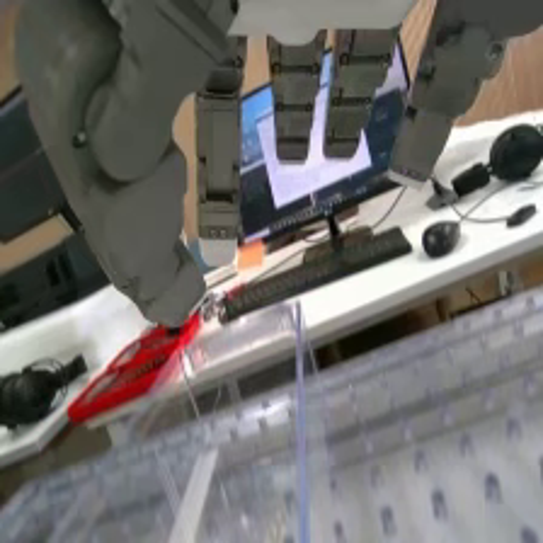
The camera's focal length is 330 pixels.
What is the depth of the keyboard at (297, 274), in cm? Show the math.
Actual span: about 45.5 cm
Opposite edges: (225, 302), (402, 235)
Span in the image = sqrt((402 - 225)^2 + (302 - 235)^2) = 189 px
Depth = focal length * actual span / span in the image = 330 * 45.5 / 189 = 79.4 cm
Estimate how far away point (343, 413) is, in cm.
23.8
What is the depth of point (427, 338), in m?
0.273
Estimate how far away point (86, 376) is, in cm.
83.9
